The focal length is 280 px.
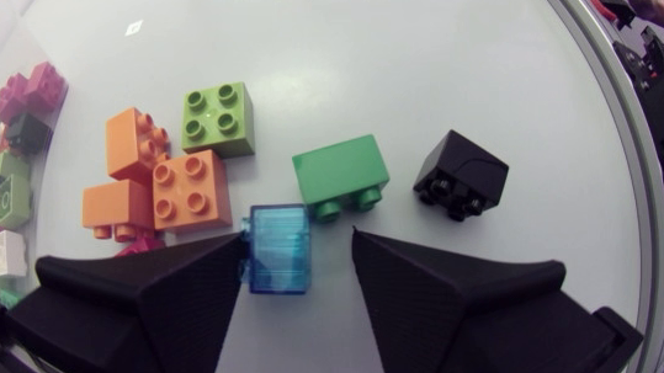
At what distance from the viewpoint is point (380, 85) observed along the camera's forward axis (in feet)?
0.476

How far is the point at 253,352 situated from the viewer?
0.354 ft

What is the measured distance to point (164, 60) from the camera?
0.490ft

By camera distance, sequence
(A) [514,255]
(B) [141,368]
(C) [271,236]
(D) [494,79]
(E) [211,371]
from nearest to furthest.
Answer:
(B) [141,368], (E) [211,371], (C) [271,236], (A) [514,255], (D) [494,79]

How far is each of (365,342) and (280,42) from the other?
170 mm

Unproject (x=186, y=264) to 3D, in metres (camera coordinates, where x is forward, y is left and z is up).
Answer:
(0.053, 0.031, -0.018)

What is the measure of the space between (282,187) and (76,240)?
5.36 inches

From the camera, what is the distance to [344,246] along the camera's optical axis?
12.2 centimetres

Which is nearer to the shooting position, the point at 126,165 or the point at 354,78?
the point at 126,165

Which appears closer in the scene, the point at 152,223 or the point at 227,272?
the point at 227,272

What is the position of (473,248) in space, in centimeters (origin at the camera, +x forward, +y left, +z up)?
(12.3, -7.0, -3.1)

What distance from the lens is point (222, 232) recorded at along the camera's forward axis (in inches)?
4.79

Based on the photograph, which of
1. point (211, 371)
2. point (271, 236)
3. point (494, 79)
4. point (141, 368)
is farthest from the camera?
point (494, 79)

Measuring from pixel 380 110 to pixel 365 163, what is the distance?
5.4cm

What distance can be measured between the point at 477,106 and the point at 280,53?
121mm

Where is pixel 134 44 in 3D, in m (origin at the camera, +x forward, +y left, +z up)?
(0.155, 0.150, 0.108)

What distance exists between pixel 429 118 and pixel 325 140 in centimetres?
5.7

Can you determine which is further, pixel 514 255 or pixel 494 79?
pixel 494 79

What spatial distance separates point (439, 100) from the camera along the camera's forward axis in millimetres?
144

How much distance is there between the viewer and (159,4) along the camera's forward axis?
0.553 ft

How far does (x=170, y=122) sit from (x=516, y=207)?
0.199 metres

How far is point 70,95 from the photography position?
143mm

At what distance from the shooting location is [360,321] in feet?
0.373
